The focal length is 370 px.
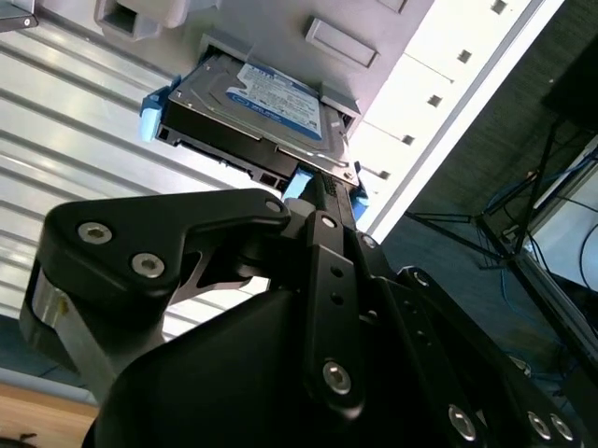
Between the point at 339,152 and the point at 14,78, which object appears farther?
the point at 14,78

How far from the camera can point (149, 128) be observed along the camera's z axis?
16.3 cm

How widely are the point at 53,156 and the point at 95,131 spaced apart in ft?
0.174

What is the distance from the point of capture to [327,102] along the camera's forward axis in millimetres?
273

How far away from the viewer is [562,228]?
1200mm

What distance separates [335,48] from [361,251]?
21.3 centimetres

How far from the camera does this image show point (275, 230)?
11.3cm

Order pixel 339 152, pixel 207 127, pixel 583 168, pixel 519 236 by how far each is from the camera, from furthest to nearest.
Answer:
pixel 583 168 > pixel 519 236 > pixel 339 152 > pixel 207 127

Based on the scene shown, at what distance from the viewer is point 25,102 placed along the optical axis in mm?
318

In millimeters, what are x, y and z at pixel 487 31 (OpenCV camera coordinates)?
(148, -148, 286)

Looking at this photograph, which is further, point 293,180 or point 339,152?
point 339,152

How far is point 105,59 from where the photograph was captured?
0.983 ft

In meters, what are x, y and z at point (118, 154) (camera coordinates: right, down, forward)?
(-0.168, -0.062, 0.344)

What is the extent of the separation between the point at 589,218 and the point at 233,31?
1.344m

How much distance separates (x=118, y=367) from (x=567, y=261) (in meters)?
1.555

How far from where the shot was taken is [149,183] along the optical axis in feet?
1.184

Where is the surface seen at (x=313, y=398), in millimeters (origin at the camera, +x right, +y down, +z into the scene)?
(3, 29, 61)

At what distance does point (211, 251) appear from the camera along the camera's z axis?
103 millimetres

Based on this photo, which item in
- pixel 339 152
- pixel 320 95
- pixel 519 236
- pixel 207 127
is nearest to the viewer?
pixel 207 127

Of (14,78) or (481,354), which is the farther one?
(14,78)

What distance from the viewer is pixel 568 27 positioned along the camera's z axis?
3.206 feet

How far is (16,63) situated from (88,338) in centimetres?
33.5

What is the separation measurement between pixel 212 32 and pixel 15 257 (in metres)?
0.338
